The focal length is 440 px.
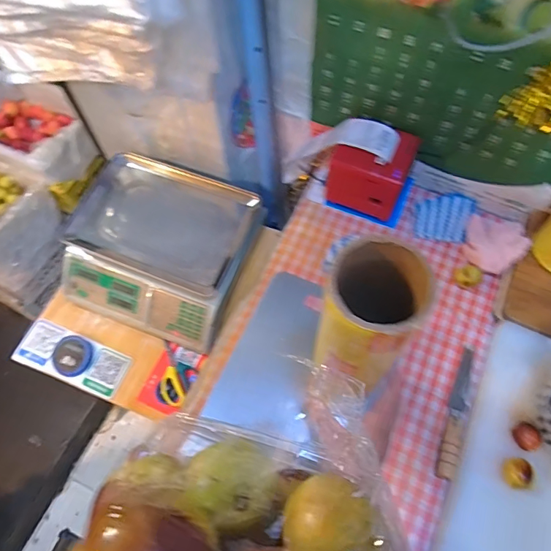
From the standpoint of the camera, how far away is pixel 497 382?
0.66 m

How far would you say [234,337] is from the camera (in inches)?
28.45

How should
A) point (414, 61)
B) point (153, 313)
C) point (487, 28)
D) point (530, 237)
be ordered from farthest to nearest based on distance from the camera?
point (153, 313), point (530, 237), point (414, 61), point (487, 28)

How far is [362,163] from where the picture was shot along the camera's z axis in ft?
2.40

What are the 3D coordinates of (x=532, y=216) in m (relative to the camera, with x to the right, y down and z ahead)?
(0.453, -0.104, 0.782)

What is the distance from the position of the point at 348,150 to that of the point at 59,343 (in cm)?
67.1

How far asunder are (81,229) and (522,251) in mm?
803

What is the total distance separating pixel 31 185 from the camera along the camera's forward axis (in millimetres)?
1215

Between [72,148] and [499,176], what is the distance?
108.9 cm

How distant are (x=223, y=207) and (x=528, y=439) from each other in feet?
2.11

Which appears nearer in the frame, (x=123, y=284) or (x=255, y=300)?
(x=255, y=300)

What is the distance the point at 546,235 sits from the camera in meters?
0.71

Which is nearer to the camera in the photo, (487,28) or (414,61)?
(487,28)

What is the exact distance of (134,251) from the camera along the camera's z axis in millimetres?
890

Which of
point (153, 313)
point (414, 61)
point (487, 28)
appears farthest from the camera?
point (153, 313)

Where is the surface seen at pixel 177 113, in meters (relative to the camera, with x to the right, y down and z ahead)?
(-0.181, -0.299, 0.818)

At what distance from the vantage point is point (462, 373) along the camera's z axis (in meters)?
0.68

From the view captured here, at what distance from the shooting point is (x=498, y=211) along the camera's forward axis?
0.81 meters

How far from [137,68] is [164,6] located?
0.13 m

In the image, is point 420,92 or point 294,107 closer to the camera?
point 420,92

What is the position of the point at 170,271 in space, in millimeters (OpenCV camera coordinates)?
(-206, -8, 870)

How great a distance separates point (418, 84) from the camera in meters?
0.69

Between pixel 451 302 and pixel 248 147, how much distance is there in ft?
1.70
